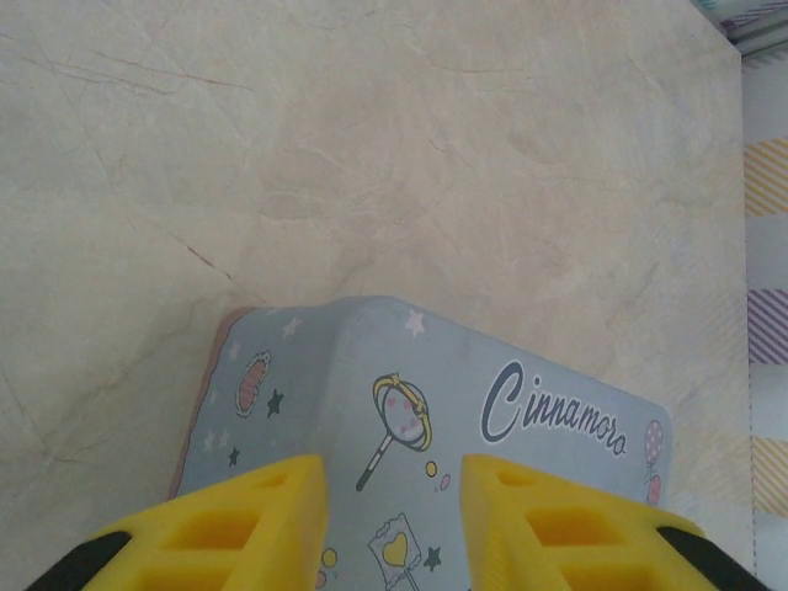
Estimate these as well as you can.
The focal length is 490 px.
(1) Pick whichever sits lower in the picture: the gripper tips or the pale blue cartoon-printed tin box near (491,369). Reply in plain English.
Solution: In the picture, the gripper tips appear lower than the pale blue cartoon-printed tin box near (491,369).
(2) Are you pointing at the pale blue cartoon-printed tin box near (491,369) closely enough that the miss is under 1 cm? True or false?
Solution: False
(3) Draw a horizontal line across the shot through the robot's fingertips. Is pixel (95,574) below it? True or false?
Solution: True.
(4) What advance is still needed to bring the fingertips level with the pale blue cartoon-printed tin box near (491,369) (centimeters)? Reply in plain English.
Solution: Looking down the gripper's axis, the fingertips are behind the pale blue cartoon-printed tin box near (491,369) by 3.9 cm.
